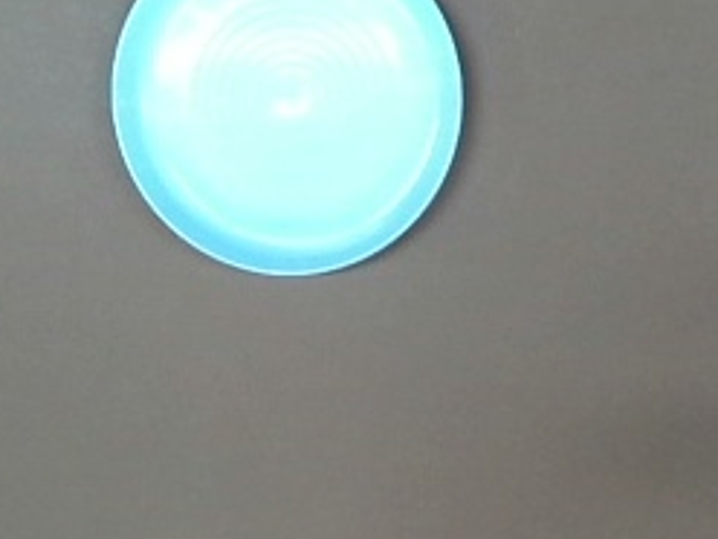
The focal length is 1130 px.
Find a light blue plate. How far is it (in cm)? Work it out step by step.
Pixel: (288, 97)
Edge pixels: (114, 95), (461, 95)
Size in the image = 461 - 114 = 347 px
True size ≈ 18.4 cm
Distance = focal length × true size / size in the image = 1130 × 18.4 / 347 = 59.9 cm
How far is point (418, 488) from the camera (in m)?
0.64
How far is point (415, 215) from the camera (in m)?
0.60
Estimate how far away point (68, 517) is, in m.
0.65
